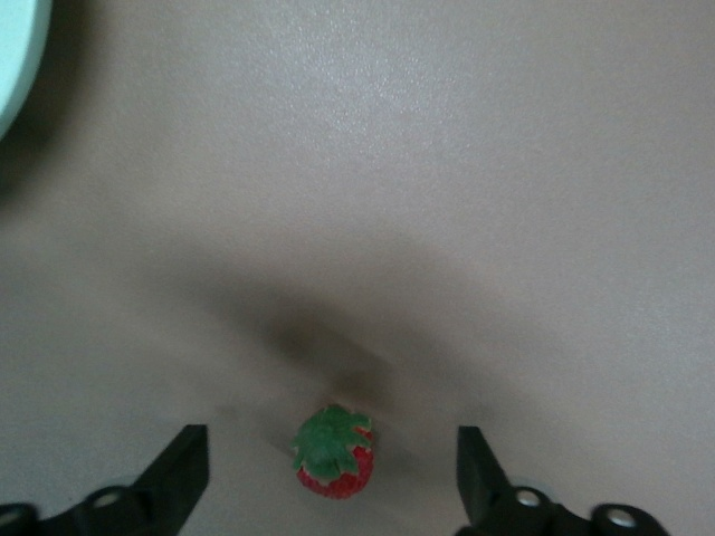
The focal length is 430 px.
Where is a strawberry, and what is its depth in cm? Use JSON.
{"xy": [331, 443], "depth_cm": 15.6}
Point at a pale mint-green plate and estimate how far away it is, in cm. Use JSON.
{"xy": [28, 45], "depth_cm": 12.5}
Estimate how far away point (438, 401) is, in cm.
17.5
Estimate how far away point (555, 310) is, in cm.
16.9
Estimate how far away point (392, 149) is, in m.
0.157
